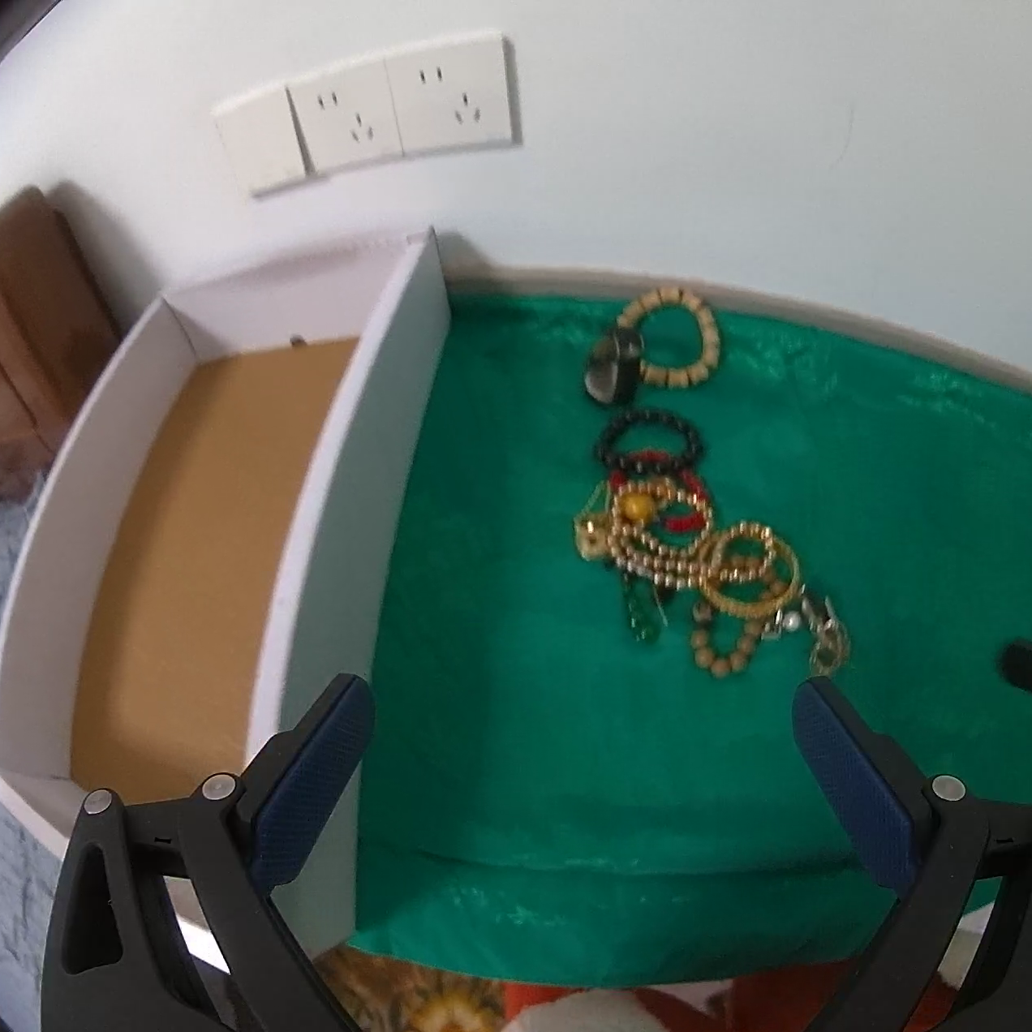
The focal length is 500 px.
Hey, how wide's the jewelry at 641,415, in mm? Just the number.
77
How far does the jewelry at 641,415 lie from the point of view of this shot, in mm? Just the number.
369
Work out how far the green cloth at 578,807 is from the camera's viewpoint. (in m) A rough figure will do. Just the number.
0.25
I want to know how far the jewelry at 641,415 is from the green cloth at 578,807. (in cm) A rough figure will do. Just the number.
27
